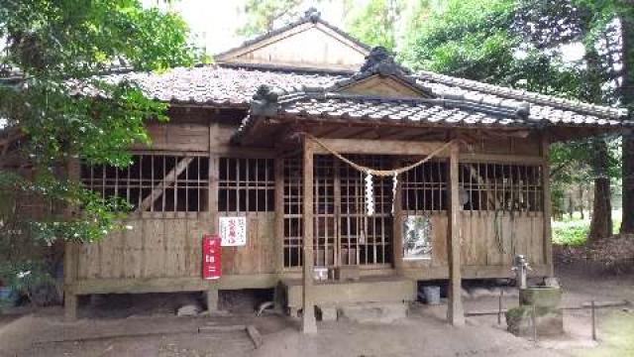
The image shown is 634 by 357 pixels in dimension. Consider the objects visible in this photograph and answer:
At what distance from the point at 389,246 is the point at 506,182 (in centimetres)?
320

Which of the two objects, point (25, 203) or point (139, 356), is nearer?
point (25, 203)

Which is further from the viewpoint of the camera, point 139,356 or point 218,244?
point 218,244

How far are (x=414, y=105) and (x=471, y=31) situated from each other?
1143 centimetres

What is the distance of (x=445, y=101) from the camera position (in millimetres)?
8852

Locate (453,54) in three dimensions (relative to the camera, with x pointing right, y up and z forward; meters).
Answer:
(4.84, 4.42, 17.75)

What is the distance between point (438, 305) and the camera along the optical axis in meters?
10.3

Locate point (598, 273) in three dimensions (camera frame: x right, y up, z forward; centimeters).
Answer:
(810, -272, 1437)

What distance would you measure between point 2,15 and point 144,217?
5603 millimetres

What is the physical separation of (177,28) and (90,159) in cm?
189

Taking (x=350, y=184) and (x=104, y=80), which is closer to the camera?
(x=104, y=80)

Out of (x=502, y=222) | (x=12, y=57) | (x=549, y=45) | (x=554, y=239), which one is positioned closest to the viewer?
(x=12, y=57)

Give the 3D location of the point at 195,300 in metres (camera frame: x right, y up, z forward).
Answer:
(-2.49, -2.51, 10.25)

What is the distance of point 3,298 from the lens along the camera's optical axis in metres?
8.64

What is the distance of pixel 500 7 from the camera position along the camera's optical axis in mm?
17672

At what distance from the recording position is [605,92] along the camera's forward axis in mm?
15867

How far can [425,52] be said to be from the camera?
20.0 meters

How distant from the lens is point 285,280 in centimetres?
998

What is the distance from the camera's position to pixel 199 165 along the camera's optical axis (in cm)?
1025

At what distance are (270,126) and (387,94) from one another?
221cm

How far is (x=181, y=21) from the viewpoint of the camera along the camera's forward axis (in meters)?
6.07

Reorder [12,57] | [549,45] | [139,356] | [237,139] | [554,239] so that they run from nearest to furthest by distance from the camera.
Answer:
[12,57], [139,356], [237,139], [549,45], [554,239]

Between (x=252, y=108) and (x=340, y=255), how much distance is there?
4604 millimetres
